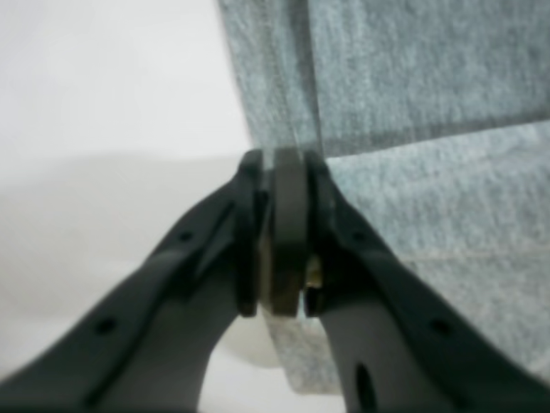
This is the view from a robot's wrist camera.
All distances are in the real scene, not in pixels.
the spot at [453, 105] to the spot at [20, 232] straight line: 232 millimeters
est. distance the spot at [381, 358] to the spot at [541, 139]: 120 millimeters
the spot at [381, 358] camera range: 70 millimeters
the spot at [541, 139] z-depth: 143 millimeters
the spot at [528, 263] observed depth: 152 millimeters
3D distance between the spot at [144, 293] and the spot at [528, 263]: 149 millimeters
